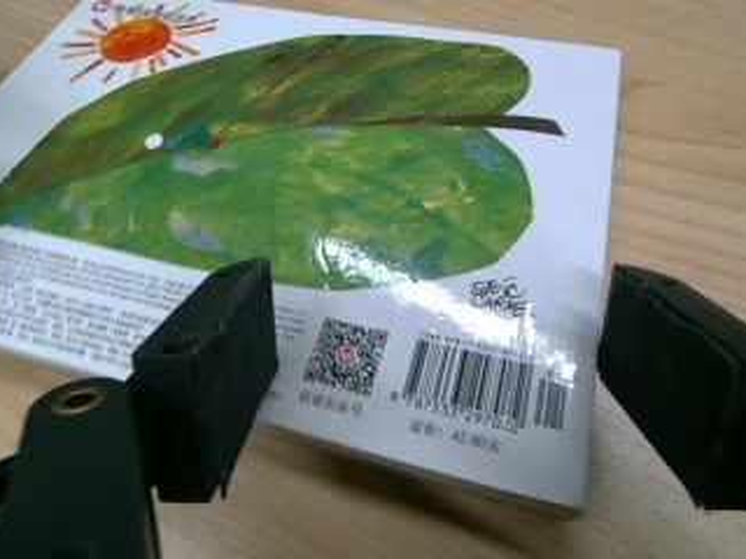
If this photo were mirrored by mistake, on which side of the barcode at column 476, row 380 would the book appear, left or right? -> right
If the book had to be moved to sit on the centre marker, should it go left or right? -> right
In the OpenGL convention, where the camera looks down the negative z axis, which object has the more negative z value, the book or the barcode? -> the book
